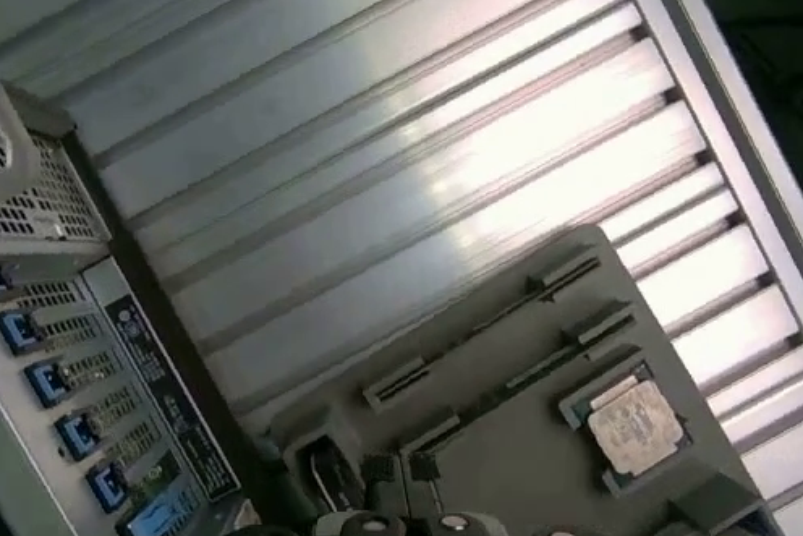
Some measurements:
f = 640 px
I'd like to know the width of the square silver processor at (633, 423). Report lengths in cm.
4.2
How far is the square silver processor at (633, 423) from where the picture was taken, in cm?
34.2
